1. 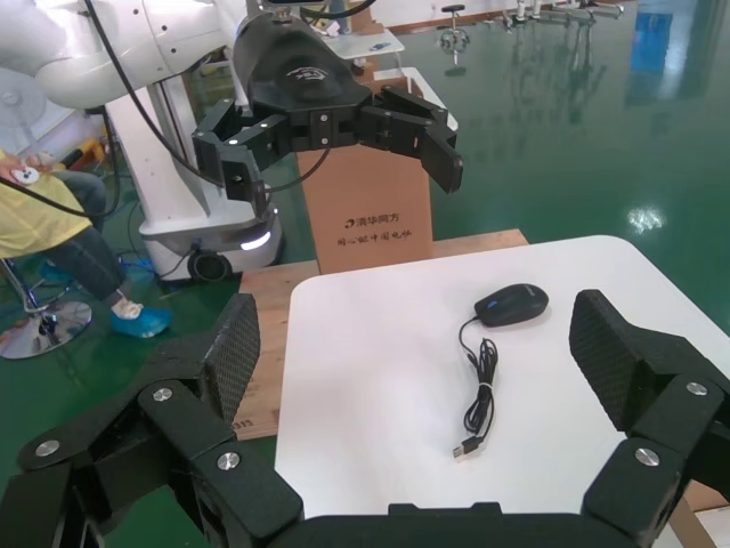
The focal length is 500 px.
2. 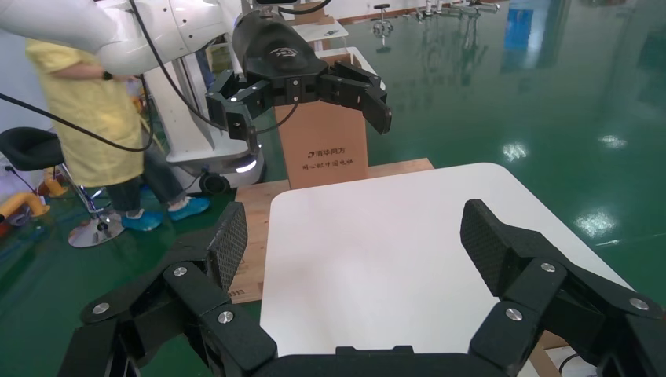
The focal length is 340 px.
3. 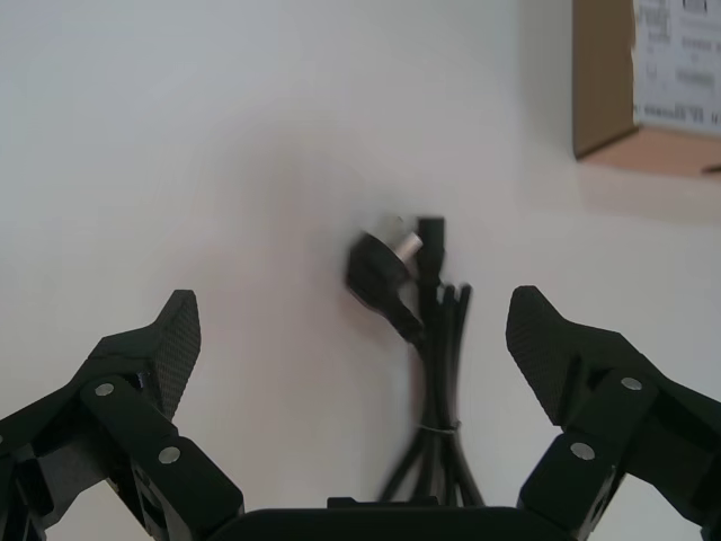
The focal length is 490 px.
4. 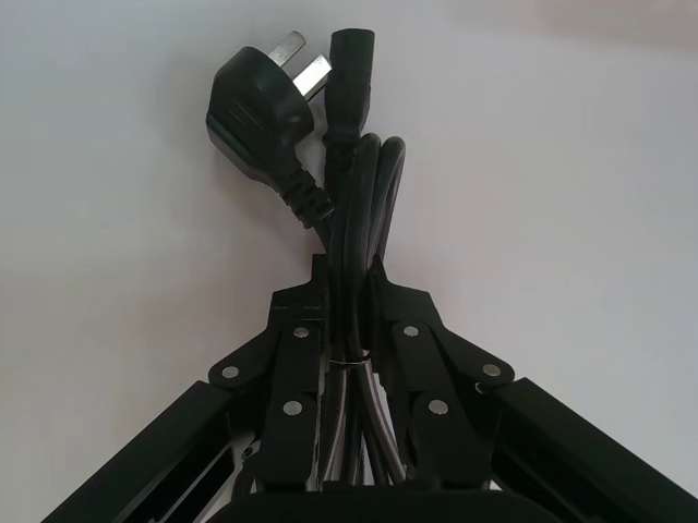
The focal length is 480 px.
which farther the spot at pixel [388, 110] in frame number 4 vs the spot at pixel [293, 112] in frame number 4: spot at pixel [388, 110] in frame number 4
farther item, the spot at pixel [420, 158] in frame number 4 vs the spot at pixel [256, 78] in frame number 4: spot at pixel [420, 158] in frame number 4
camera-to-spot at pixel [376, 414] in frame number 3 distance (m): 0.282
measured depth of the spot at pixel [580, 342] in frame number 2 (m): 0.096
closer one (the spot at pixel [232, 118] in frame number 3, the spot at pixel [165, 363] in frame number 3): spot at pixel [165, 363] in frame number 3
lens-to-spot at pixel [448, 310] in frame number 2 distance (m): 0.560
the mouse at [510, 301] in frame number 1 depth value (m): 0.737
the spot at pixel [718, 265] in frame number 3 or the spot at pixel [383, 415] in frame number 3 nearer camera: spot at pixel [383, 415] in frame number 3
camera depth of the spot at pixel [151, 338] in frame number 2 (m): 0.094
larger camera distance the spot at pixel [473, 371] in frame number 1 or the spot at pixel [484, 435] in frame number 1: spot at pixel [473, 371] in frame number 1
